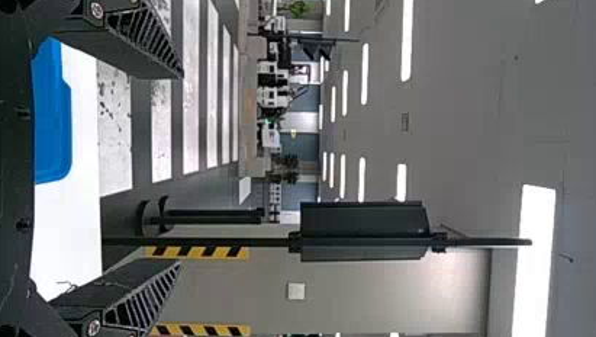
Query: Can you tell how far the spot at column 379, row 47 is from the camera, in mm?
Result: 5761 millimeters
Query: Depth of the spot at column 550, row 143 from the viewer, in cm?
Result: 191.6 centimeters
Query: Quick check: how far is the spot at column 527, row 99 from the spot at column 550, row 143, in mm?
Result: 374 millimeters
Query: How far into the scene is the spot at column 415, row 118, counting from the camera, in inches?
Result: 161.0 inches
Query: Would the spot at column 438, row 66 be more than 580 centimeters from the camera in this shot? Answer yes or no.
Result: no
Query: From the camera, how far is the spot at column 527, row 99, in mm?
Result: 2119 millimeters
